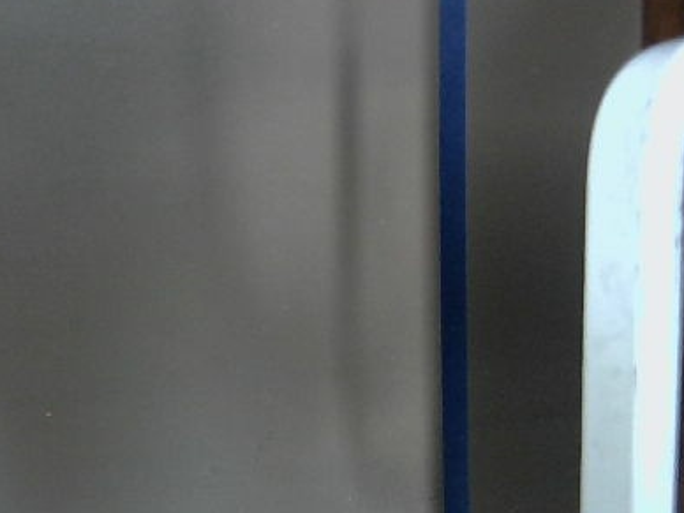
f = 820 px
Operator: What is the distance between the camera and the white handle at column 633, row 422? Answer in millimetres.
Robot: 125 mm.
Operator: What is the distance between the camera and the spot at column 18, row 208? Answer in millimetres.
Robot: 226 mm.
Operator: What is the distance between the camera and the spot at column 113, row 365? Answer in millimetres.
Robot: 237 mm.
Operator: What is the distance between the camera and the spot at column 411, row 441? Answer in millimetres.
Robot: 276 mm.
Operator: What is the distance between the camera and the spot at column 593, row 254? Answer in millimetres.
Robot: 133 mm.
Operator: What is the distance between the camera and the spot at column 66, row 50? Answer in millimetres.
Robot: 230 mm.
